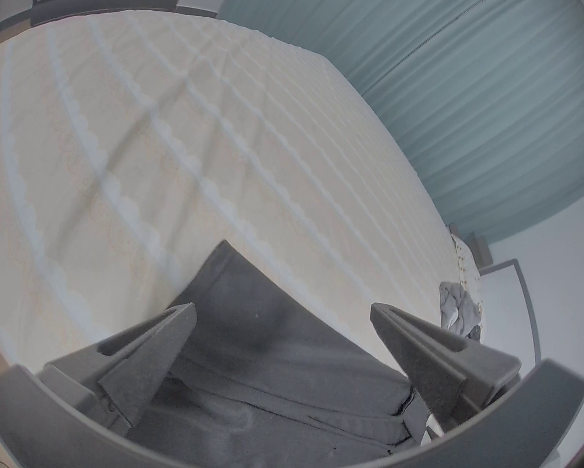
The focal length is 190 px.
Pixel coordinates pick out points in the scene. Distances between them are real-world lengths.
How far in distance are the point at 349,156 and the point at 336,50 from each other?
1.249m

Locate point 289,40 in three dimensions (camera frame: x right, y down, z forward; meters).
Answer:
(0.002, -1.474, 1.039)

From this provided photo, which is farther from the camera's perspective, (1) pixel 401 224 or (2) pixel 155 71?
(1) pixel 401 224

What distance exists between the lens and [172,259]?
0.447 feet

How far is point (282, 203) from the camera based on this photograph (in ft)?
0.763

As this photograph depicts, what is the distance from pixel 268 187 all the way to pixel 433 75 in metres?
1.481

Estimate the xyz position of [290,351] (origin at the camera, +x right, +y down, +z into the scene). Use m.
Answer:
(0.000, 0.107, 0.161)

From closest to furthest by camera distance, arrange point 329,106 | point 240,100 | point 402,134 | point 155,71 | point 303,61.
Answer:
point 155,71 < point 240,100 < point 329,106 < point 303,61 < point 402,134

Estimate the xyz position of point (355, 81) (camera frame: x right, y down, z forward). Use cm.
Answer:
(47.0, -106.5, 107.1)

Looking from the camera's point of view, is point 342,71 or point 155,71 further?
point 342,71

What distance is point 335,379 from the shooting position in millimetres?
179

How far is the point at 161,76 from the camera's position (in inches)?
6.42

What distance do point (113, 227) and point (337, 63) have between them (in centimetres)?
159.2

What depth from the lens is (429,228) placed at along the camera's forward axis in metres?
0.724

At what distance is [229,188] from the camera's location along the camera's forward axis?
0.624 ft

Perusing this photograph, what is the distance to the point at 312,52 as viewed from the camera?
2.426ft

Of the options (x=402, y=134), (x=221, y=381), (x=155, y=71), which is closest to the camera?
(x=221, y=381)

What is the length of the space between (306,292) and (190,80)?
0.316 metres

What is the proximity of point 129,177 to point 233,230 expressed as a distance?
0.107 meters

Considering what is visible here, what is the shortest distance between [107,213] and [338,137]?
450 mm

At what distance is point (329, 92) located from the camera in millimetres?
548

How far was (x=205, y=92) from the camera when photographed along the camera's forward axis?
204 millimetres

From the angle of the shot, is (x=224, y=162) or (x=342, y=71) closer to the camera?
(x=224, y=162)
